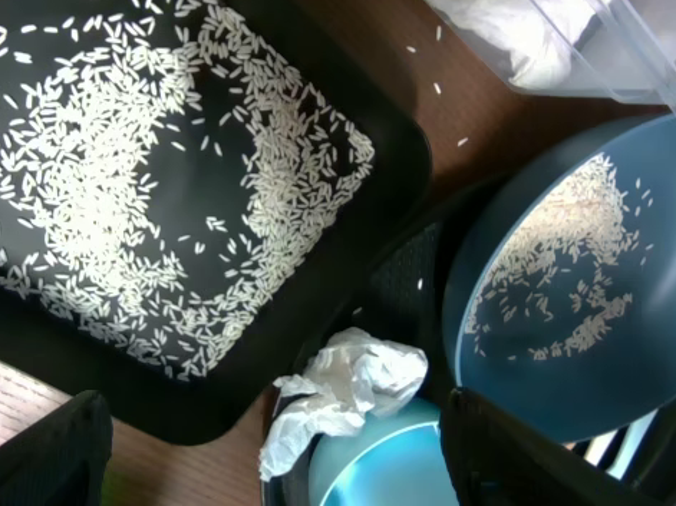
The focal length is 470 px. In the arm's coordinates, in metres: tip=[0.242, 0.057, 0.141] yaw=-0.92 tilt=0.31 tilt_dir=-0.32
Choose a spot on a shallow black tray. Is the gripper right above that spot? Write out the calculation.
Shallow black tray: at (391, 148)
Spot straight below the gripper: (200, 237)
Offset right in the picture ≈ 0.096 m
Offset up in the picture ≈ 0.043 m
Picture right, in the arm's axes = (cos(yaw), sin(yaw)) = (cos(-0.92), sin(-0.92)) = (0.606, -0.796)
Picture up, in the arm's axes = (-sin(yaw), cos(yaw)) = (0.796, 0.606)
Move = offset right * picture right + offset up * picture up = 0.096 * (0.606, -0.796) + 0.043 * (0.796, 0.606) = (0.092, -0.050) m
Target = tip + move = (0.242, 0.057) + (0.092, -0.050) = (0.334, 0.007) m
Distance to move = sqrt(0.092^2 + (-0.050)^2) = 0.105 m
Lined up (within 0.02 m)? 0.105 >= 0.02, so no
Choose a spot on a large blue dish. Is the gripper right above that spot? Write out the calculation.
Large blue dish: at (561, 306)
Spot straight below the gripper: (200, 237)
Offset right in the picture ≈ 0.221 m
Offset up in the picture ≈ -0.054 m
Picture right, in the arm's axes = (cos(yaw), sin(yaw)) = (cos(-0.92), sin(-0.92)) = (0.606, -0.796)
Picture up, in the arm's axes = (-sin(yaw), cos(yaw)) = (0.796, 0.606)
Move = offset right * picture right + offset up * picture up = 0.221 * (0.606, -0.796) + (-0.054) * (0.796, 0.606) = (0.091, -0.209) m
Target = tip + move = (0.242, 0.057) + (0.091, -0.209) = (0.333, -0.152) m
Distance to move = sqrt(0.091^2 + (-0.209)^2) = 0.228 m
Lined up (within 0.02 m)? 0.228 >= 0.02, so no
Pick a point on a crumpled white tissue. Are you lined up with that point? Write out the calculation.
Crumpled white tissue: at (346, 384)
Spot straight below the gripper: (200, 237)
Offset right in the picture ≈ 0.069 m
Offset up in the picture ≈ -0.075 m
Picture right, in the arm's axes = (cos(yaw), sin(yaw)) = (cos(-0.92), sin(-0.92)) = (0.606, -0.796)
Picture up, in the arm's axes = (-sin(yaw), cos(yaw)) = (0.796, 0.606)
Move = offset right * picture right + offset up * picture up = 0.069 * (0.606, -0.796) + (-0.075) * (0.796, 0.606) = (-0.018, -0.100) m
Target = tip + move = (0.242, 0.057) + (-0.018, -0.100) = (0.224, -0.043) m
Distance to move = sqrt((-0.018)^2 + (-0.100)^2) = 0.102 m
Lined up (within 0.02 m)? 0.102 >= 0.02, so no
